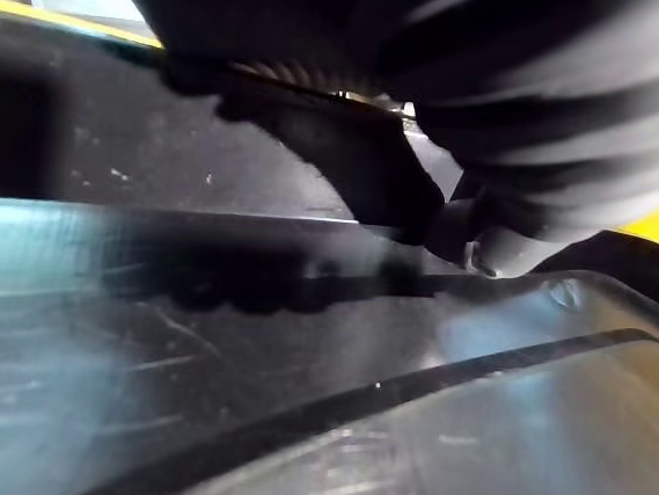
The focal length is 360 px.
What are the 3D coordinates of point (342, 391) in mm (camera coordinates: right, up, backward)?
(3, -29, -71)

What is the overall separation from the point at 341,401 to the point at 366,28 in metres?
0.065

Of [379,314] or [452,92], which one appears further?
[379,314]

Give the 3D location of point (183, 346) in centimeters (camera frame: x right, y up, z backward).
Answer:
(-2.8, -1.9, -6.8)

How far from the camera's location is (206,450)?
5.5cm

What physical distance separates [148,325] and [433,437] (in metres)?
0.059

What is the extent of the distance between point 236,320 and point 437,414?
0.046 metres

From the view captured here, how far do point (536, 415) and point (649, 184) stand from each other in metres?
0.054

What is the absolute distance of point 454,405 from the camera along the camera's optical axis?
76mm

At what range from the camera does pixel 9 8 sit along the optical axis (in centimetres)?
10.6

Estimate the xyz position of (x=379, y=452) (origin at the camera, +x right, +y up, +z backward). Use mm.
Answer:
(9, -36, -62)

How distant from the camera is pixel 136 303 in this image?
72 mm

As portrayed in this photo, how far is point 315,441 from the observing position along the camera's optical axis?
0.061m

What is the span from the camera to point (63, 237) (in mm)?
79

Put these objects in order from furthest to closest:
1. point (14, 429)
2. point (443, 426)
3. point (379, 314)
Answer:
point (379, 314) → point (443, 426) → point (14, 429)

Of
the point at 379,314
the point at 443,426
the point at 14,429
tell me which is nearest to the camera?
the point at 14,429

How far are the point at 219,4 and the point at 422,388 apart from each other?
90 millimetres

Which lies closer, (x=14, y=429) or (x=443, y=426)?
(x=14, y=429)

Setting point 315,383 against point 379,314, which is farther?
point 379,314

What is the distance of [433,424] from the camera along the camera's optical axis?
71mm

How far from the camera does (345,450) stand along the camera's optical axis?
61mm

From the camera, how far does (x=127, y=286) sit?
7.5cm

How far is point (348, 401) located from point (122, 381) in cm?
4.0
